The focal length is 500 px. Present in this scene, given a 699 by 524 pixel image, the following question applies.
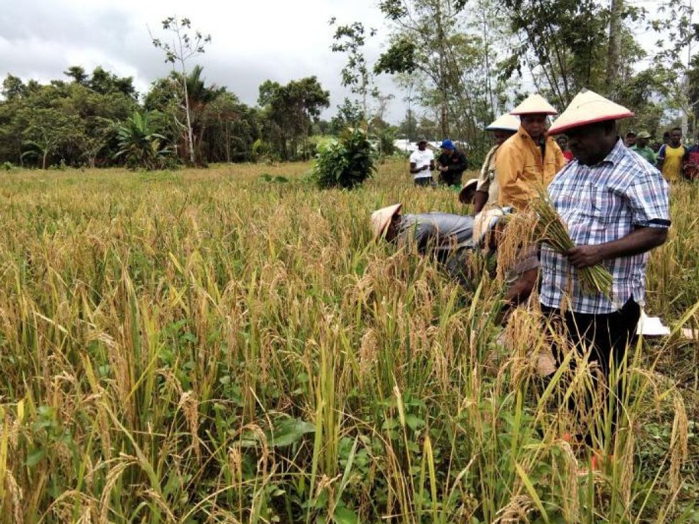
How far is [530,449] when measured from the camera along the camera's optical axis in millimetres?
1376

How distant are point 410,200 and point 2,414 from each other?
468cm

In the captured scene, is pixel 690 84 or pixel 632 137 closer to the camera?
pixel 632 137

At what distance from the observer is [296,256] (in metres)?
2.72

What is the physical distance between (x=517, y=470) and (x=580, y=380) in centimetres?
38

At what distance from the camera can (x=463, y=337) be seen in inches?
66.5

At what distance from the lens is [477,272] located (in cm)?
250

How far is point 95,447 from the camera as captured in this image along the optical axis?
1.35 meters

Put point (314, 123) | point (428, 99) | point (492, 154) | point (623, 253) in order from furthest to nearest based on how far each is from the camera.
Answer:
point (314, 123), point (428, 99), point (492, 154), point (623, 253)

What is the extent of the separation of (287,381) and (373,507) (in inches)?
20.7

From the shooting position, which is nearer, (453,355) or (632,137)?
(453,355)

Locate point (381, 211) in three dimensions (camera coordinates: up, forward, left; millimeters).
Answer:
(345, 3401, -219)

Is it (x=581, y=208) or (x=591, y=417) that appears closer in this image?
(x=591, y=417)

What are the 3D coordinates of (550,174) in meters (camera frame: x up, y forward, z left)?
(0.54, 3.09, -1.25)

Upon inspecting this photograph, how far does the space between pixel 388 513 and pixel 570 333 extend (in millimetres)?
1185

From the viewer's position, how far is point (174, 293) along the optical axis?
1976mm

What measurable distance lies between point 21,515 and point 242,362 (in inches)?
31.1

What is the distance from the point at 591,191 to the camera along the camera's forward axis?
1879mm

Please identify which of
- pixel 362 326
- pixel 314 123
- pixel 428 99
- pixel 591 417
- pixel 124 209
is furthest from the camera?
pixel 314 123

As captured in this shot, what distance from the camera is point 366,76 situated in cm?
1566

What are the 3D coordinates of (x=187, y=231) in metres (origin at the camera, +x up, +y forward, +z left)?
(0.23, 3.73, 1.20)

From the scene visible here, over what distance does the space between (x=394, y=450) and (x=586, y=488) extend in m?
0.51

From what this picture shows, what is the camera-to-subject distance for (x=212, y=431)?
1.56m
